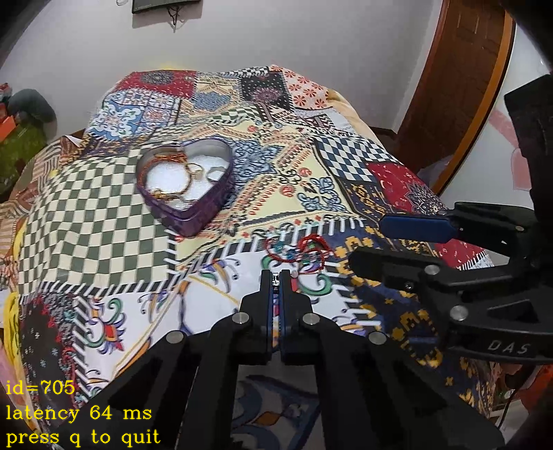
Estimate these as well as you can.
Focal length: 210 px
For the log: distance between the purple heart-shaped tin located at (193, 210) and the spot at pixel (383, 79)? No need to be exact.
around 203 cm

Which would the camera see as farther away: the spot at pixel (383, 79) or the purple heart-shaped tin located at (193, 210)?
the spot at pixel (383, 79)

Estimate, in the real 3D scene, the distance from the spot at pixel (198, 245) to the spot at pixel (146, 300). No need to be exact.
around 6 cm

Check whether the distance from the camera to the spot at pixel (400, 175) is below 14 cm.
no

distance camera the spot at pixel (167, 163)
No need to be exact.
around 20 cm

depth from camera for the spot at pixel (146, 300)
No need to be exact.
around 13 cm

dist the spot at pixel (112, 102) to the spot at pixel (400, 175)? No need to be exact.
around 62 cm

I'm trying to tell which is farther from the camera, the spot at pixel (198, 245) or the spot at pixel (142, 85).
the spot at pixel (142, 85)

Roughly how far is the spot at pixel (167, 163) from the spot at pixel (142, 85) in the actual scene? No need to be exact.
around 44 cm

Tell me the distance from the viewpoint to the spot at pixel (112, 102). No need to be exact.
around 32 cm

